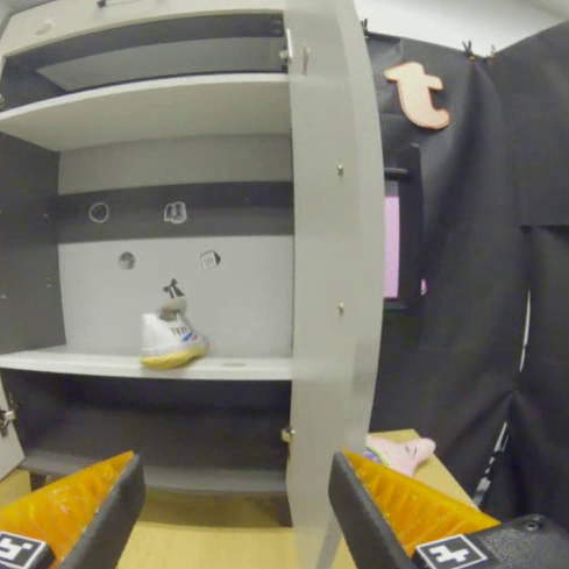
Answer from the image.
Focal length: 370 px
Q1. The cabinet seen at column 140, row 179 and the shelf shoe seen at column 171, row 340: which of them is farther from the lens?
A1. The cabinet.

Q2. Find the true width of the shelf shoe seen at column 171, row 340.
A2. 3.1 inches.

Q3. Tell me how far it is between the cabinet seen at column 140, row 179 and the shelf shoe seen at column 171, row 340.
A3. 15.6 inches.

